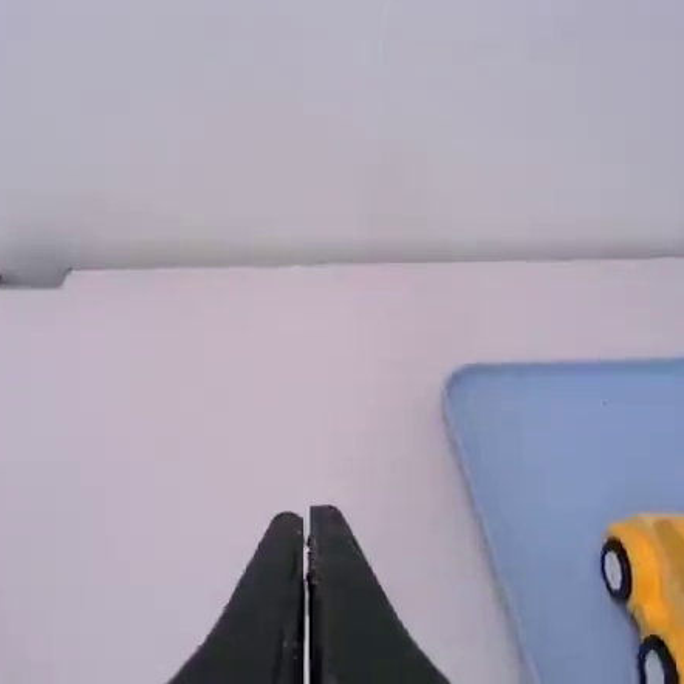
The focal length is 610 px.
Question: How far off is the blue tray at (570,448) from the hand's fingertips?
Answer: 33.5 cm

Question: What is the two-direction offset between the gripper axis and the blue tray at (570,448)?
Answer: 16.6 cm right, 16.7 cm down

